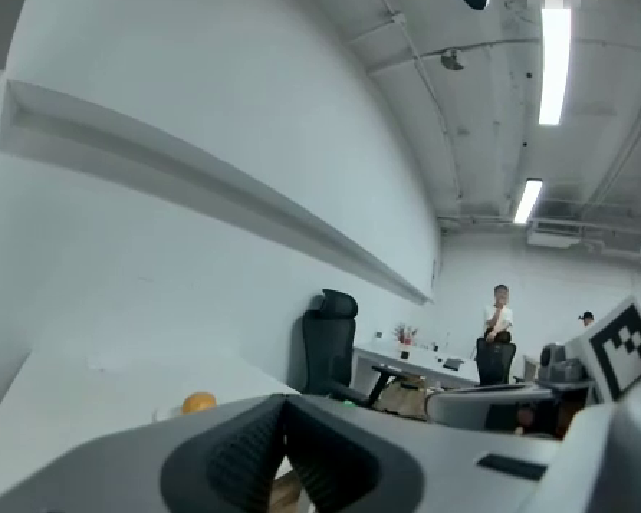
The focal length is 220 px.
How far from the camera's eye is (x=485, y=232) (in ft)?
13.91

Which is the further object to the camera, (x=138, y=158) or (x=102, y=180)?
(x=138, y=158)

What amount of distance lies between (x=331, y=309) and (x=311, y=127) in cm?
98.4

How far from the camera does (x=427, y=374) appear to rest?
1.32 metres

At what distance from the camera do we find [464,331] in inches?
155.52

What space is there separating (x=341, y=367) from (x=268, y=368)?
49.4 centimetres

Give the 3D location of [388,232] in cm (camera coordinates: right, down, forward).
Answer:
(58.3, -21.4, 186.2)

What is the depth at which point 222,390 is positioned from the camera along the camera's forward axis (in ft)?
1.70

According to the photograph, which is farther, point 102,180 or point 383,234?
point 383,234

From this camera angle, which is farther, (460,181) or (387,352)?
(460,181)

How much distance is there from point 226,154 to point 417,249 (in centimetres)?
259.8

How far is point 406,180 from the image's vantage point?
2.34 meters

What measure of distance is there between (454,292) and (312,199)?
14.580 feet

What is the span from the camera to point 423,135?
7.903ft

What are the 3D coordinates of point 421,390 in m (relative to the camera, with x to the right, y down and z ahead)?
(1.540, 1.880, 2.704)

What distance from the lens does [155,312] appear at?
1.952 ft

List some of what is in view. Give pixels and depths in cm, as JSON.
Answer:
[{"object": "food", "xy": [197, 403], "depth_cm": 33.7}]

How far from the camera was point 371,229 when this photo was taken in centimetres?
156.3
